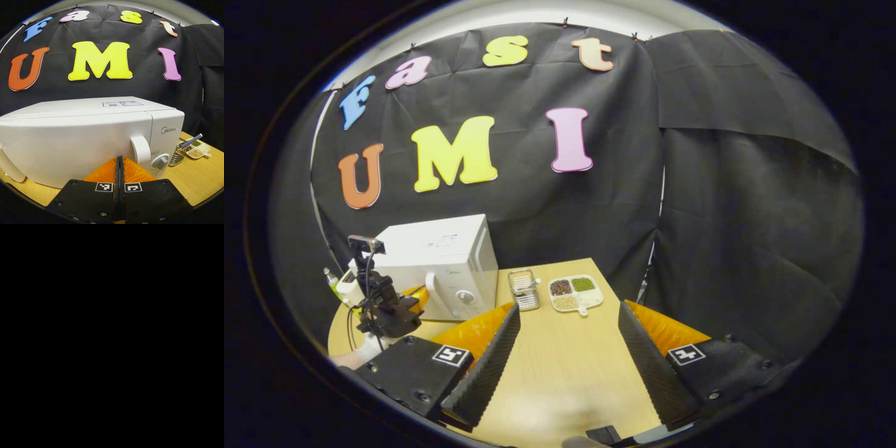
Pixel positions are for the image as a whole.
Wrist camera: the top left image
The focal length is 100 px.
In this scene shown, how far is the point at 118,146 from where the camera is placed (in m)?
0.128

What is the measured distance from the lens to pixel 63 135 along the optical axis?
112 millimetres

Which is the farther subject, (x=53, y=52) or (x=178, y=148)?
(x=53, y=52)

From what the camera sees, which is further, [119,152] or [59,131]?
[119,152]

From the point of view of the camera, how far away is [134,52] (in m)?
0.481

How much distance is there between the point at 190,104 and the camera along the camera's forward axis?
22.45 inches

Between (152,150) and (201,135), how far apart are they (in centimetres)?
20.9

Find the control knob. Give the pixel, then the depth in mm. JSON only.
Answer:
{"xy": [161, 161], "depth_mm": 146}

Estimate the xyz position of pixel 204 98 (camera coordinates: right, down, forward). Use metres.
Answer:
(0.777, -0.141, 0.565)

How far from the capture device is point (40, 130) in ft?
0.348

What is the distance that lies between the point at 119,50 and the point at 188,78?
0.554 m

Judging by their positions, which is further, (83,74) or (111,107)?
(83,74)

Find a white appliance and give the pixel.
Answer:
(4, 158)

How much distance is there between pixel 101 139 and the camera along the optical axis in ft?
0.398

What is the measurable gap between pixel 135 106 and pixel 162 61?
1.834 ft

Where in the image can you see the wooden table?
(204, 177)

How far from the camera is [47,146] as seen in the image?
4.44 inches

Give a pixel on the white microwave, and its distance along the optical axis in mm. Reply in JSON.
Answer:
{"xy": [73, 136], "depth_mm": 115}

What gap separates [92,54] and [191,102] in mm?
764

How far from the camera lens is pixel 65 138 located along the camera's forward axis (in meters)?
0.114

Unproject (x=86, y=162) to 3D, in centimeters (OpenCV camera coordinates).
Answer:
(-4.0, 8.4, 12.7)
